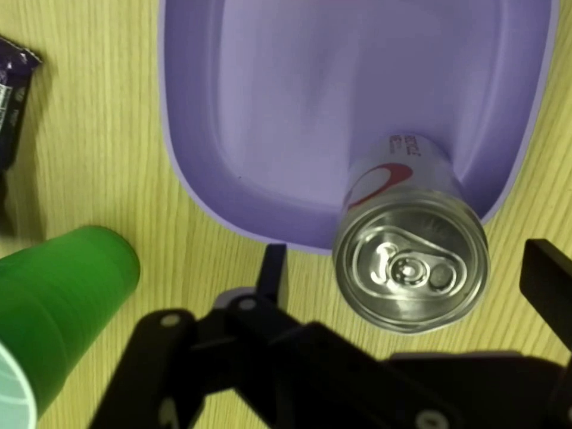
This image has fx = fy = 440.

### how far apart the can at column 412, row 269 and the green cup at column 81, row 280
0.188 metres

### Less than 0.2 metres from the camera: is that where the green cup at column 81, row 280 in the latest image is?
no

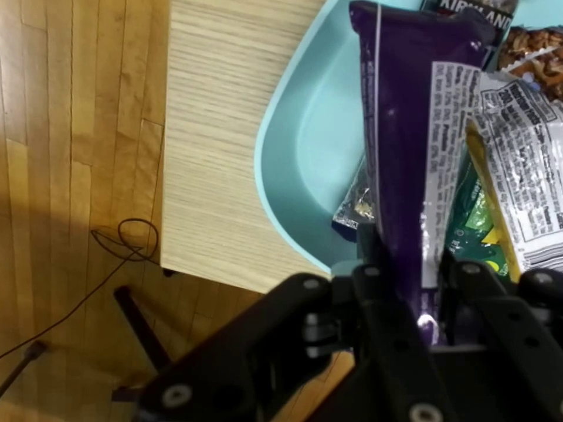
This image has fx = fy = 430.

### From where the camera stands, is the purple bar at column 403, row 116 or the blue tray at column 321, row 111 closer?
the purple bar

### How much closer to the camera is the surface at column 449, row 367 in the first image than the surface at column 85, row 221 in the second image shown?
1.168 metres

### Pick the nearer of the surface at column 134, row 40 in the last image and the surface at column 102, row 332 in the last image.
the surface at column 134, row 40 in the last image

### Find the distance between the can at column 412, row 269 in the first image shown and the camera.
0.139 metres

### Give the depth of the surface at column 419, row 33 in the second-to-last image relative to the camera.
0.219 metres

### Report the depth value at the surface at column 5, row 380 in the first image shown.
0.247 metres

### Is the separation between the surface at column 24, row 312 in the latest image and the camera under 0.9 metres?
no

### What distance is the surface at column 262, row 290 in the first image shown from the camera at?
0.126 metres

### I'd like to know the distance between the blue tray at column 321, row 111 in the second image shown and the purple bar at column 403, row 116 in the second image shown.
0.102 metres

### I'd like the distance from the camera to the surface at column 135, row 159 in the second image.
1.114 metres

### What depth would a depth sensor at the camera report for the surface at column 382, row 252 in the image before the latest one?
0.140 metres

